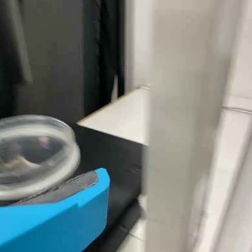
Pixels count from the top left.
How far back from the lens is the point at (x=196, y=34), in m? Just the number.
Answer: 0.114
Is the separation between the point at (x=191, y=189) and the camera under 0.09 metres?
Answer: Nope.
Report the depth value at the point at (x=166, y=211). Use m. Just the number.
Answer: 0.155
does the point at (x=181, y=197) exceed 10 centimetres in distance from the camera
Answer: Yep.
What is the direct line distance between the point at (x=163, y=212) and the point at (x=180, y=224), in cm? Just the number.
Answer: 1.1
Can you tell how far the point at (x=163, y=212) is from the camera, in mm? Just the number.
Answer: 157
